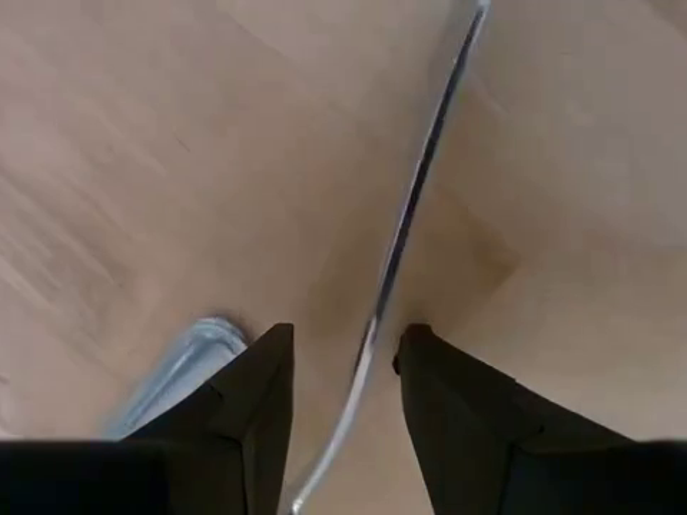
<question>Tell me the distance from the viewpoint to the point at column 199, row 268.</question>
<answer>The camera is 112 millimetres from the point at column 199, row 268.</answer>
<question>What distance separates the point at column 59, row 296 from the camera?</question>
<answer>The point at column 59, row 296 sits about 120 millimetres away.</answer>
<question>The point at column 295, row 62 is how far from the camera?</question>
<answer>Roughly 96 millimetres from the viewpoint.</answer>
